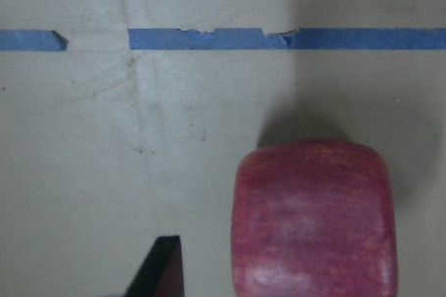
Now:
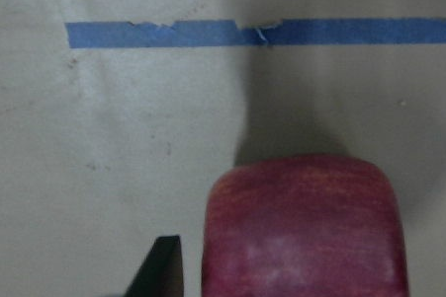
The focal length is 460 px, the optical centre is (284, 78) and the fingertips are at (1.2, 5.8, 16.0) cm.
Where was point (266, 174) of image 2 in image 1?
[284, 150]
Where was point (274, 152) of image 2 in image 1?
[290, 138]
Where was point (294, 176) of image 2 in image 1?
[306, 151]
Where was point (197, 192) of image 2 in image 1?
[225, 175]
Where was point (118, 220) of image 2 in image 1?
[157, 199]
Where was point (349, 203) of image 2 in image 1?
[349, 171]
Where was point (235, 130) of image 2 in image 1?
[259, 121]
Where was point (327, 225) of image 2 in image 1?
[331, 186]
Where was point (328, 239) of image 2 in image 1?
[331, 196]
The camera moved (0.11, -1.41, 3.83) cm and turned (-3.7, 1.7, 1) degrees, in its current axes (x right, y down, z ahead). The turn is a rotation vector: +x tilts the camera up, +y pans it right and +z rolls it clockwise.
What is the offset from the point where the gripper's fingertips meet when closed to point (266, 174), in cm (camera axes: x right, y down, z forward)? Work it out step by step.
Match in image 1: (284, 150)
Lens distortion: small
With the camera's turn undone = (284, 150) rotated by (3.7, -1.7, -1) degrees = (271, 120)
Parallax in y = 120 - 174 = -54 px
Pixels from centre = 120 - 78 = 42 px
Depth = (focal length * move down - pixels from centre * move ahead) / parallax = (460 * (-1.41) - 42 * 3.83) / (-54) = (-648.6 - 160.86) / (-54) = -809.46 / (-54) = 15.0 cm
Right of the camera = (x - centre x) * depth / focal length = (266 - 284) * 15.0 / 460 = -0.6 cm
Down from the camera = (y - centre y) * depth / focal length = (174 - 78) * 15.0 / 460 = 3.1 cm
Offset = (right, down, depth) - fingertips = (-0.6, 3.1, 15.0) - (1.2, 5.8, 16.0) = (-1.8, -2.7, -1.0) cm
If I closed now, would that point be between the fingertips? no
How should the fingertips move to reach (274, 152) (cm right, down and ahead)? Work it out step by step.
Match in image 1: (290, 138)
Lens distortion: small
With the camera's turn undone = (290, 138) rotated by (3.7, -1.7, -1) degrees = (277, 108)
Parallax in y = 108 - 152 = -44 px
Pixels from centre = 108 - 78 = 30 px
Depth = (focal length * move down - pixels from centre * move ahead) / parallax = (460 * (-1.41) - 30 * 3.83) / (-44) = (-648.6 - 114.9) / (-44) = -763.5 / (-44) = 17.4 cm
Right of the camera = (x - centre x) * depth / focal length = (274 - 284) * 17.4 / 460 = -0.4 cm
Down from the camera = (y - centre y) * depth / focal length = (152 - 78) * 17.4 / 460 = 2.8 cm
Offset = (right, down, depth) - fingertips = (-0.4, 2.8, 17.4) - (1.2, 5.8, 16.0) = (-1.6, -3.0, 1.4) cm
If I closed now, would that point be between the fingertips? no
